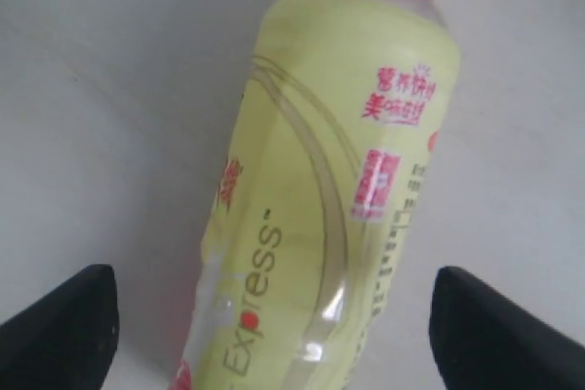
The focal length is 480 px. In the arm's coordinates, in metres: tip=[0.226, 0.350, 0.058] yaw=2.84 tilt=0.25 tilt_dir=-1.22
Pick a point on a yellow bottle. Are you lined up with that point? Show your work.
Yellow bottle: at (324, 206)
Going straight down, the gripper lands at: (286, 278)
Gap right in the picture ≈ 0.009 m
Gap up in the picture ≈ 0.021 m
Picture right, in the arm's axes = (cos(yaw), sin(yaw)) = (cos(2.84), sin(2.84)) = (-0.955, 0.297)
Picture up, in the arm's axes = (-sin(yaw), cos(yaw)) = (-0.297, -0.955)
Move = gap right × picture right + gap up × picture up = 0.009 × (-0.955, 0.297) + 0.021 × (-0.297, -0.955) = (-0.015, -0.017) m
New position = tip + move = (0.226, 0.350) + (-0.015, -0.017) = (0.211, 0.333) m
Length of the move = √((-0.015)² + (-0.017)²) = 0.023 m
Lined up (within 0.02 m)? 0.023 ≥ 0.02, so no
